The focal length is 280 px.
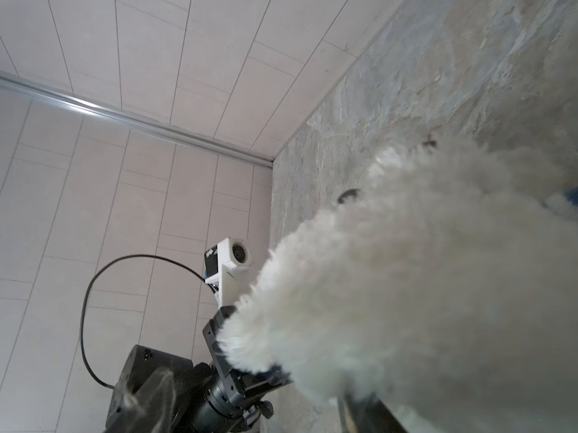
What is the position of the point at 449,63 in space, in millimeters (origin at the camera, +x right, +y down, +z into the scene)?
(198, -181, 394)

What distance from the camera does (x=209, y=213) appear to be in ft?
2.637

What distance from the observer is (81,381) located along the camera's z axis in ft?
1.811

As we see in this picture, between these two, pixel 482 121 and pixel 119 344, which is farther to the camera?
pixel 119 344

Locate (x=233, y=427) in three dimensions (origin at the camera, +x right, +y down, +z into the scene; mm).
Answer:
(-58, 206, 280)

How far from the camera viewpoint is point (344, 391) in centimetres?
7.5

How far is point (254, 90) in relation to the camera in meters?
0.687

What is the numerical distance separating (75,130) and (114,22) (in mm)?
314

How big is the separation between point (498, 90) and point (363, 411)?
0.367 metres

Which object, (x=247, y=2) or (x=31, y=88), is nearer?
(x=247, y=2)

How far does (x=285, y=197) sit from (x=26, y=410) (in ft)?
2.384

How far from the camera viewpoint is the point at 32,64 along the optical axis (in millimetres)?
598

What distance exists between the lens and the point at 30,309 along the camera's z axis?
0.543 m

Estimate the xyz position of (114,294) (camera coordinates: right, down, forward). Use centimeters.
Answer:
(-43.2, 18.2, 63.0)

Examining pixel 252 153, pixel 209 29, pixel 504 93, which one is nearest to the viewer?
pixel 504 93

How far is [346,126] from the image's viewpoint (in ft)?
1.866

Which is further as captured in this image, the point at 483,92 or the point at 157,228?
the point at 157,228

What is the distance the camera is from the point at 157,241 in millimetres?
713

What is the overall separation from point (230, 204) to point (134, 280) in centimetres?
33.4

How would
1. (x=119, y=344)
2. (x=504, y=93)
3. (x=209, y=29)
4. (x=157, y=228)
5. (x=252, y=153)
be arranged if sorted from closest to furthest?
(x=504, y=93) < (x=209, y=29) < (x=119, y=344) < (x=157, y=228) < (x=252, y=153)

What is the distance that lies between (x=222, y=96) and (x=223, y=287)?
22.21 inches

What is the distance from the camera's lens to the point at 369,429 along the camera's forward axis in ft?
0.229

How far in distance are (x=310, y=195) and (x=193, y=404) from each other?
1.513 feet
